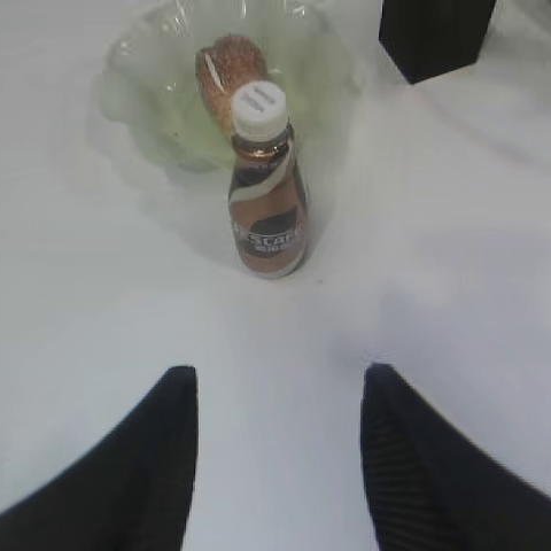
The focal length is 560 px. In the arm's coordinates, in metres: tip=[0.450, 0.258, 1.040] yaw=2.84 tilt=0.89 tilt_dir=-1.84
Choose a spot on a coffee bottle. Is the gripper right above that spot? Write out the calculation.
Coffee bottle: pixel (268, 189)
Where the gripper would land: (290, 526)
Gap right in the image: about -0.010 m
Gap up in the image: about 0.178 m
Image right, in the arm's axes = (cos(yaw), sin(yaw)) = (cos(2.84), sin(2.84)) = (-0.955, 0.297)
Image up, in the arm's axes = (-sin(yaw), cos(yaw)) = (-0.297, -0.955)
Move = gap right * image right + gap up * image up = -0.010 * (-0.955, 0.297) + 0.178 * (-0.297, -0.955) = (-0.043, -0.173) m
New position = tip + move = (0.450, 0.258) + (-0.043, -0.173) = (0.407, 0.085) m
Length of the move = sqrt((-0.043)^2 + (-0.173)^2) = 0.178 m
Lined up (within 0.02 m)? 0.178 >= 0.02, so no
